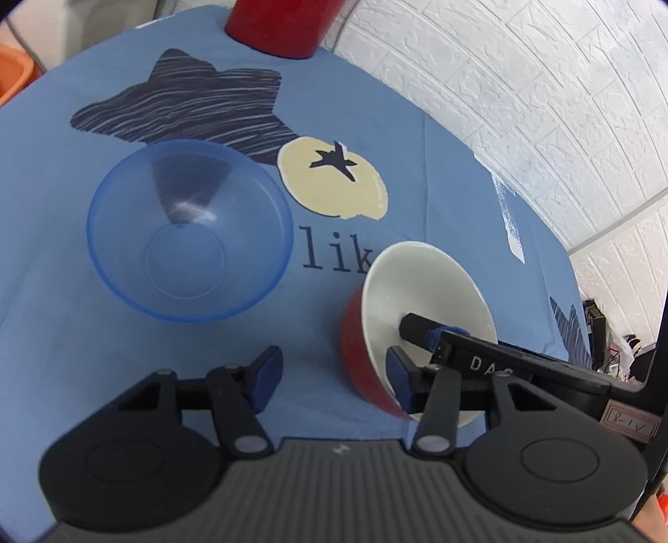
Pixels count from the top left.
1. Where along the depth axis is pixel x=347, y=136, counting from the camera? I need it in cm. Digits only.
30.0
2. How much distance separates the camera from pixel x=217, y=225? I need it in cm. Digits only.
18.3
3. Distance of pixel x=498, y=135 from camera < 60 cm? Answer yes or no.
yes
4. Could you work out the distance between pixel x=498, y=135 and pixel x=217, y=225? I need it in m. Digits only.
0.492
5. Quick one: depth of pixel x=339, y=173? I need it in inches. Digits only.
10.5
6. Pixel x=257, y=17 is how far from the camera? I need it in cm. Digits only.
27.0
